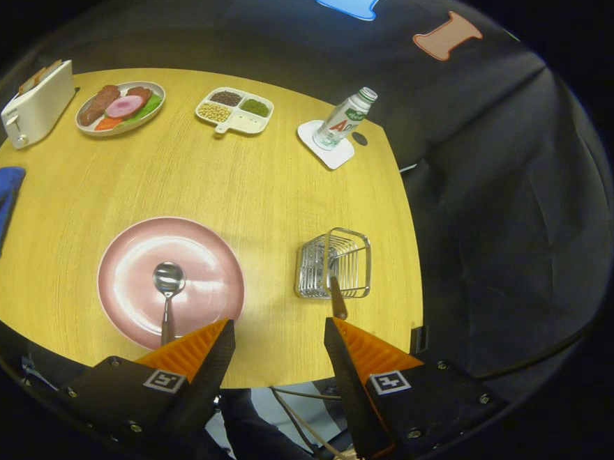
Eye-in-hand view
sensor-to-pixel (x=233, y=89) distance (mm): 478
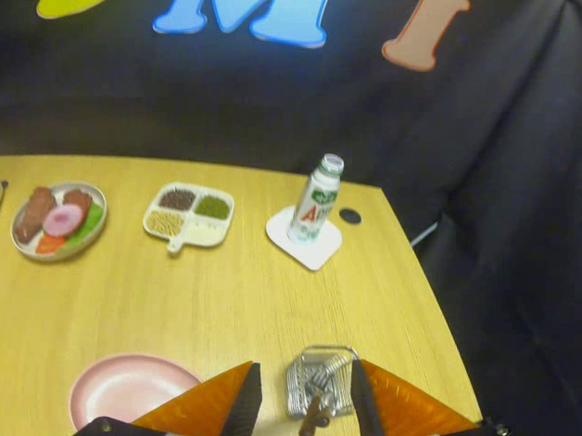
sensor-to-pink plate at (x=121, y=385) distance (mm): 291
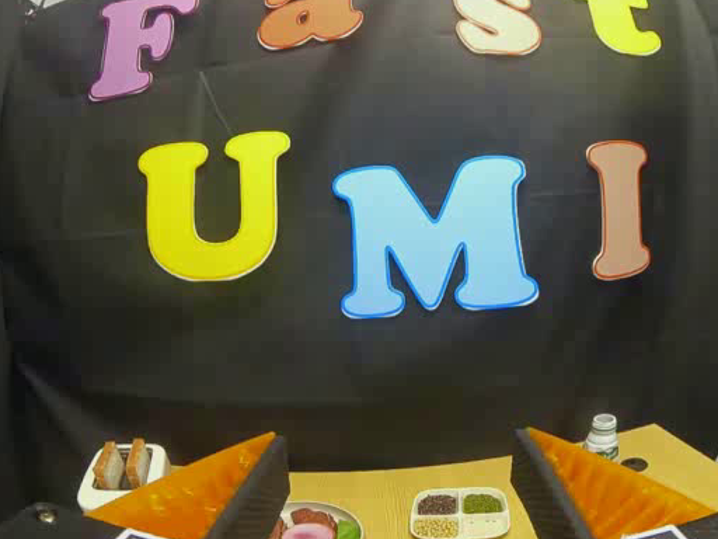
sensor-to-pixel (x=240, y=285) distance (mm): 813
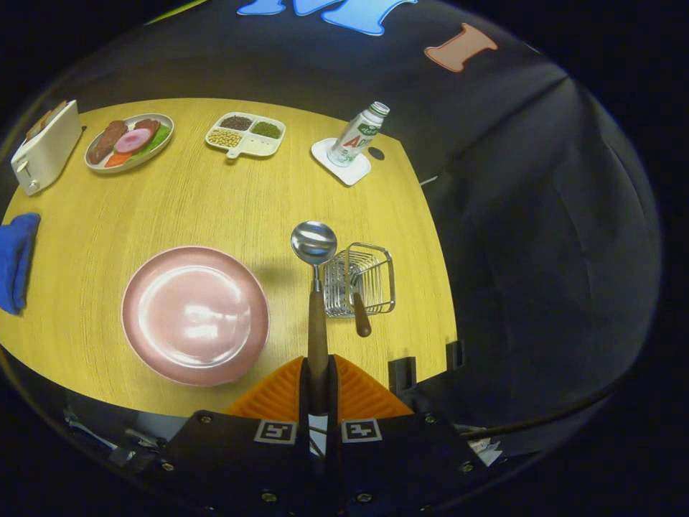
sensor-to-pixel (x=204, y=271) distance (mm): 291
